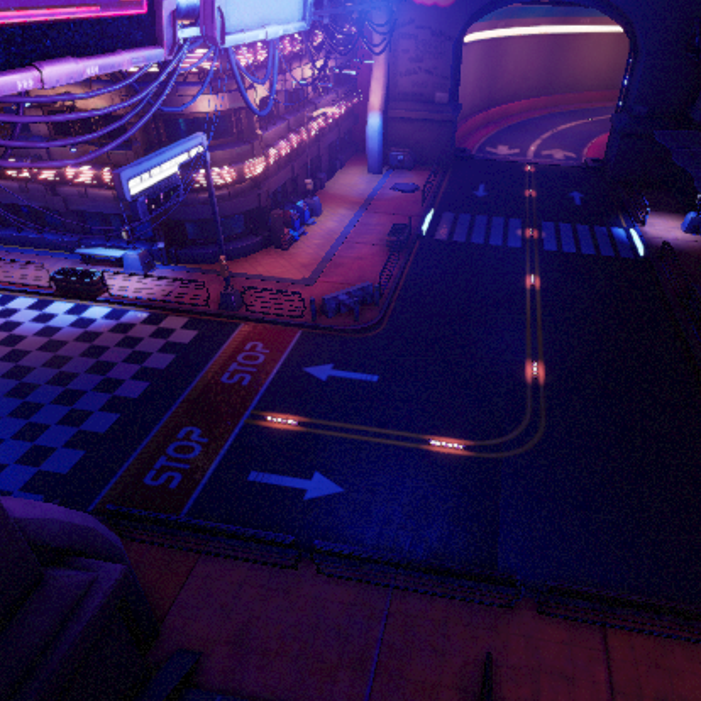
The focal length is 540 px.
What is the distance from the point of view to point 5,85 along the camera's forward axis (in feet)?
28.2

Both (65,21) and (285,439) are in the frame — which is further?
(285,439)

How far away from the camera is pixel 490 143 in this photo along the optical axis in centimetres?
5047

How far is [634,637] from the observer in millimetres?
11562

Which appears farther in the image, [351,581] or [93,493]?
[93,493]

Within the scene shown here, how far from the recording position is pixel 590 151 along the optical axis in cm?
4752

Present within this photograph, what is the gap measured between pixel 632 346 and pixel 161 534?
62.1 feet

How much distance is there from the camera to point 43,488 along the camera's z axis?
16.6m

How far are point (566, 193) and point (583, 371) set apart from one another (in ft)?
73.9

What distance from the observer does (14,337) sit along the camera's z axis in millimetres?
23542

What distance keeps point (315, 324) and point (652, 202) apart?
27.3 meters

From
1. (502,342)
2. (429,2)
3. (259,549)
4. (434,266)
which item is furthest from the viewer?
(429,2)

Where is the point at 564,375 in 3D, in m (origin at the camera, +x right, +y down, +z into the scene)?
(8.36, 0.96, 20.23)

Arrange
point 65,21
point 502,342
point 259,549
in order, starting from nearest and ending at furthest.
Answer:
point 65,21 → point 259,549 → point 502,342

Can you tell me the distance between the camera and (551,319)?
77.9 ft

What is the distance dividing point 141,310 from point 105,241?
6.52 meters

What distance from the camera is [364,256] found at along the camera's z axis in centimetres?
2918

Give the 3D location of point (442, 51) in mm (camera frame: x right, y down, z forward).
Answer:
(6806, -21420, 39293)

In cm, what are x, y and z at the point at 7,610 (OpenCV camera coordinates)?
(-479, 369, 808)

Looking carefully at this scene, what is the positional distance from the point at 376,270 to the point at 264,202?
6876 millimetres

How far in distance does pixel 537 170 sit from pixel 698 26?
13685 mm

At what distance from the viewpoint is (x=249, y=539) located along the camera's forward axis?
13.4 m

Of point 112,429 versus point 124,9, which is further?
point 112,429
